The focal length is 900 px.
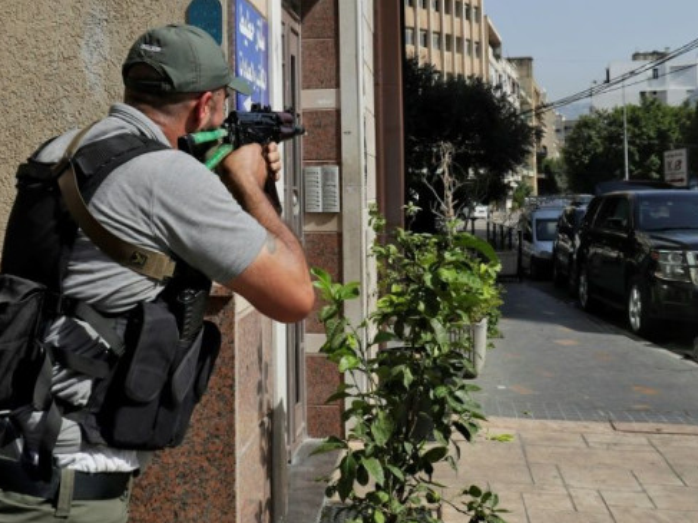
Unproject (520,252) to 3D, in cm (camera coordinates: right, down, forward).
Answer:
(361, -18, 1883)

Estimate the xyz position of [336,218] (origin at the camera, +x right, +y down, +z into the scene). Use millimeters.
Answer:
(-80, -272, 5678)

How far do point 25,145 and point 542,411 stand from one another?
193 inches

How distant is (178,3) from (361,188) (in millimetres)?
2756

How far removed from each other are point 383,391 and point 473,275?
521 millimetres

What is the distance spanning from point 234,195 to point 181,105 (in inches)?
10.0

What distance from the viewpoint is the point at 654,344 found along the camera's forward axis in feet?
34.3

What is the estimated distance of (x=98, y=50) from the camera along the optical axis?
3088mm

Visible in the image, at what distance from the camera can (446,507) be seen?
4.85 meters

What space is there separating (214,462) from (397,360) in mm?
732

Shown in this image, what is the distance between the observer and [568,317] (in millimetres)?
12858

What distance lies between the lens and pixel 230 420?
2848 millimetres

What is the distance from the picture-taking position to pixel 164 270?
192cm

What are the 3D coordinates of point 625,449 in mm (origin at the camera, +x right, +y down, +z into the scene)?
(1782, 1208, 5801)

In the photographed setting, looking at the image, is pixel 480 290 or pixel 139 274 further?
pixel 480 290

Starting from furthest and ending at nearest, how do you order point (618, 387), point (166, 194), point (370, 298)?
1. point (618, 387)
2. point (370, 298)
3. point (166, 194)

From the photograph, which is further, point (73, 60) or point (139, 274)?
point (73, 60)

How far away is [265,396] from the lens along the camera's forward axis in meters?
3.30

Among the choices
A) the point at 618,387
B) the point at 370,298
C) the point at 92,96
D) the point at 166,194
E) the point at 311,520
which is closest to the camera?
the point at 166,194

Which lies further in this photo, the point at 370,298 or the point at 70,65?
the point at 370,298

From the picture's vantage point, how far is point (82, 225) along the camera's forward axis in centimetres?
188

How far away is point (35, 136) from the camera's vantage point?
3160mm

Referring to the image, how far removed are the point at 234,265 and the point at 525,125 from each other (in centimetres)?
3091
